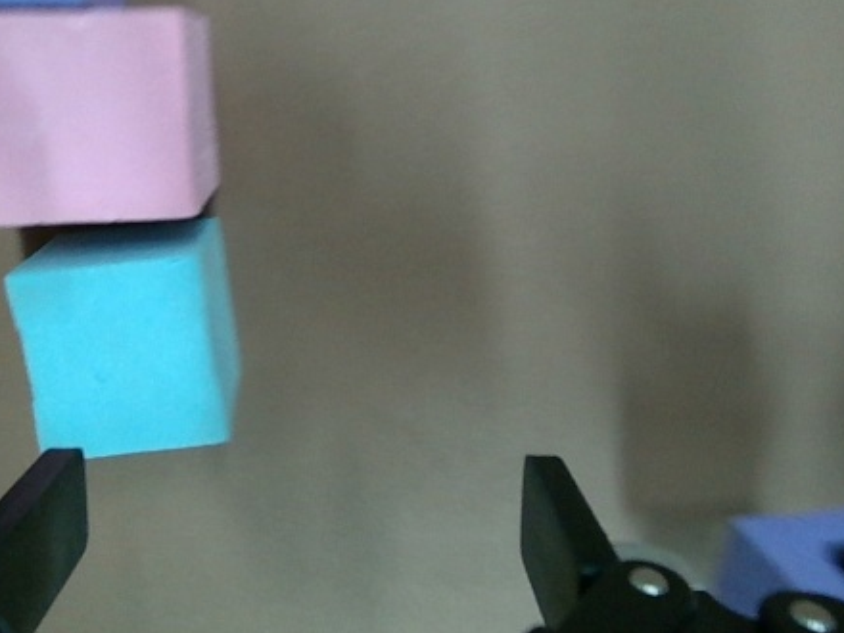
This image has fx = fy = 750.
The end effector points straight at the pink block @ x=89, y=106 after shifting 6 centimeters left and 9 centimeters up.
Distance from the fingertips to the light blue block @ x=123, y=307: 8 centimeters.
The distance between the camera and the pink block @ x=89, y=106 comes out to 20 centimeters.
